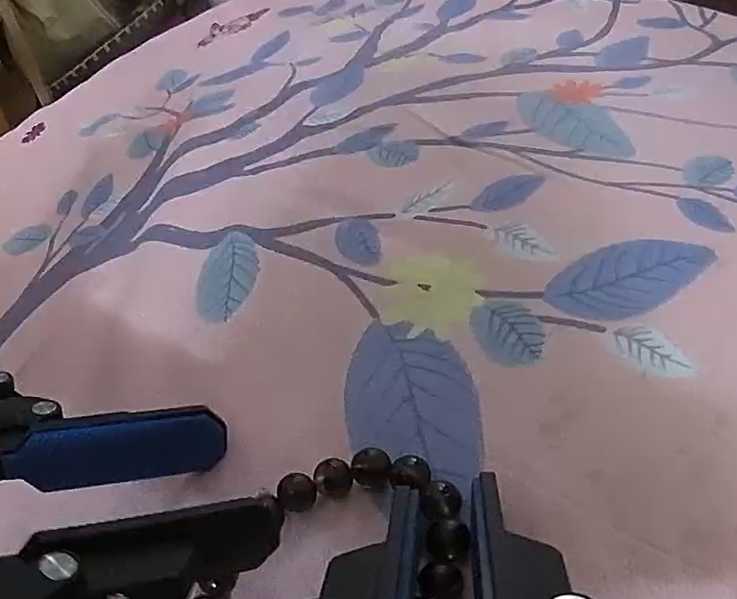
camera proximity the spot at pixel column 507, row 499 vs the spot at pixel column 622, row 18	The spot at pixel column 507, row 499.
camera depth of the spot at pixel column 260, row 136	0.282 m.
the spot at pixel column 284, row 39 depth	0.399 m.
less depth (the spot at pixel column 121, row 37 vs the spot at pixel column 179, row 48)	The spot at pixel column 179, row 48.
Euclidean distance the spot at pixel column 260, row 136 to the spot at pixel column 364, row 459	0.198 m.
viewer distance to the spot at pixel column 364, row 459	0.131 m.
